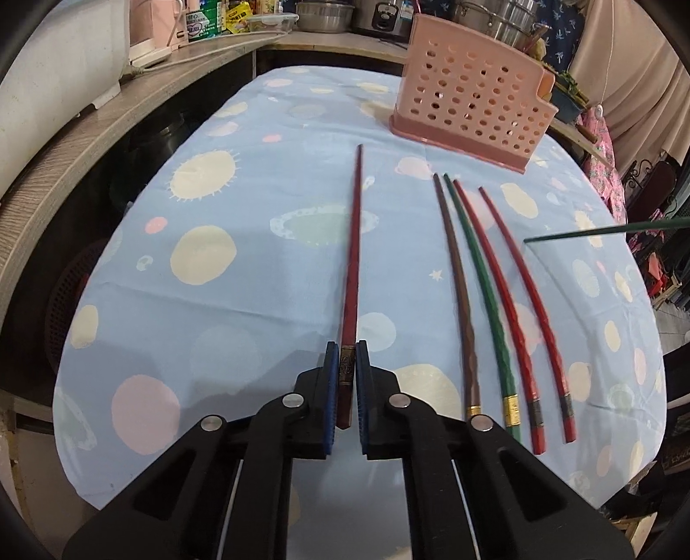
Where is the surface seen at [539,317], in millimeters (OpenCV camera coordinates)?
(148, 29, 162)

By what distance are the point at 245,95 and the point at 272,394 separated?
1.245 feet

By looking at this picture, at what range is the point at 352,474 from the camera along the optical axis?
105mm

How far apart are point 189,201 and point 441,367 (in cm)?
21.5

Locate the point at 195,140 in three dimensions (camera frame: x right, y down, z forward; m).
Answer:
(-0.161, -0.150, 0.226)

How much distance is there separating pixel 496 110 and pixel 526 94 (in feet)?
0.14

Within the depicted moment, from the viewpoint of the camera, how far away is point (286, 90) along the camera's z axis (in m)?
0.31

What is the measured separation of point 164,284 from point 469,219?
0.771 ft

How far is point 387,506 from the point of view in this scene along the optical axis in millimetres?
96

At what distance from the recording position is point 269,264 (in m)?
0.16

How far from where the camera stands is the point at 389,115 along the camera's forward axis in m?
0.29

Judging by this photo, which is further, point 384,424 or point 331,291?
point 331,291

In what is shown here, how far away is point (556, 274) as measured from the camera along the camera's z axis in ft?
0.62

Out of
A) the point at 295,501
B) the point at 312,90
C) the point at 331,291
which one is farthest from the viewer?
the point at 312,90

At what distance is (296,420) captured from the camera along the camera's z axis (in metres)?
0.07

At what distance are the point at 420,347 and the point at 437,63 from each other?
0.26m

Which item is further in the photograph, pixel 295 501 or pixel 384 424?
pixel 295 501

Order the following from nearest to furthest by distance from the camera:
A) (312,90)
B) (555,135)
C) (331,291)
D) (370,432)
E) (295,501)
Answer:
(370,432)
(295,501)
(331,291)
(312,90)
(555,135)

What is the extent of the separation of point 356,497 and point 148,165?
1.817ft

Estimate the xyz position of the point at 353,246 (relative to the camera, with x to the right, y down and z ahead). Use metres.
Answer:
(0.005, -0.022, 0.173)

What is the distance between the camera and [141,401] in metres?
0.10

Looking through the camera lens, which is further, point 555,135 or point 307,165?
point 555,135

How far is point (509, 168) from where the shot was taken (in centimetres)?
26.4
